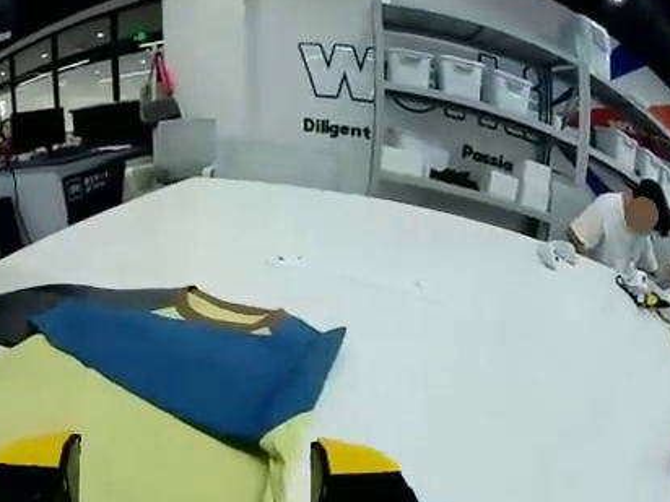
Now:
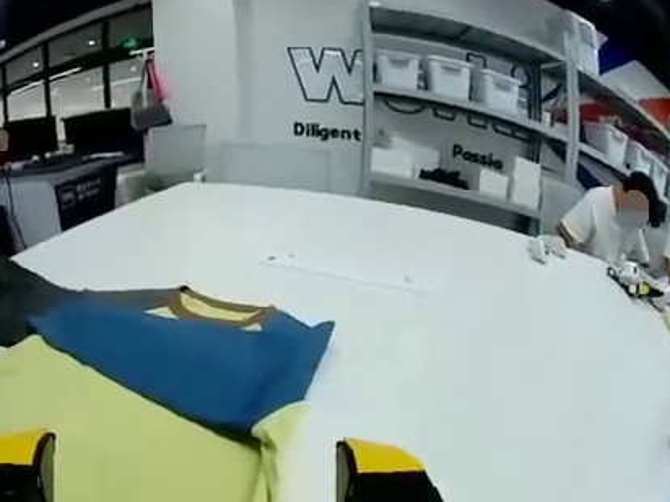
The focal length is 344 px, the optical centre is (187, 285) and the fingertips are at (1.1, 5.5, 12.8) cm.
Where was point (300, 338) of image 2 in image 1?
[310, 344]
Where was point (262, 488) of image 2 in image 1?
[269, 500]
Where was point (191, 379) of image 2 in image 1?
[197, 385]
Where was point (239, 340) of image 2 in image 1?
[248, 344]
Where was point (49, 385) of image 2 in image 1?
[53, 388]
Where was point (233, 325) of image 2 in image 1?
[241, 329]
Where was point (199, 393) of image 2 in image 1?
[206, 400]
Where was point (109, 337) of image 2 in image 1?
[114, 338]
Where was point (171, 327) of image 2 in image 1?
[178, 329]
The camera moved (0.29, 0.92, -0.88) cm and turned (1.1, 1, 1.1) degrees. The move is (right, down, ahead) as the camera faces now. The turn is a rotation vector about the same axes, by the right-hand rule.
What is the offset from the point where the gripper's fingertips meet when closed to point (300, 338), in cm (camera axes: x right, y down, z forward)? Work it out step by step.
Match in image 1: (310, 344)
Lens distortion: too large to triangulate
Depth ≈ 34.2 cm
Right of the camera ≈ 11.7 cm
Down from the camera ≈ 5.6 cm
Offset = (right, down, depth) − fingertips = (11.7, 5.6, 34.2) − (1.1, 5.5, 12.8) = (10.6, 0.1, 21.4) cm
Between the fingers? no
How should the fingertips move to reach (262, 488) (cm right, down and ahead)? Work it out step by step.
Match in image 1: (269, 500)
Lens distortion: too large to triangulate
Depth ≈ 19.9 cm
Right of the camera ≈ 5.0 cm
Down from the camera ≈ 13.7 cm
Offset = (right, down, depth) − fingertips = (5.0, 13.7, 19.9) − (1.1, 5.5, 12.8) = (3.9, 8.2, 7.1) cm
Between the fingers? no
